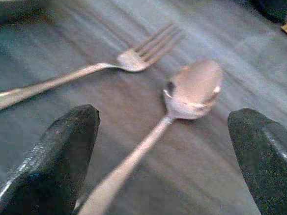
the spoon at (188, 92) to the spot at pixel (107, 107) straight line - 64 millimeters
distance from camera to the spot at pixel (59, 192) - 64 millimeters
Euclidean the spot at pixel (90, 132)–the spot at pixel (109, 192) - 38 millimeters
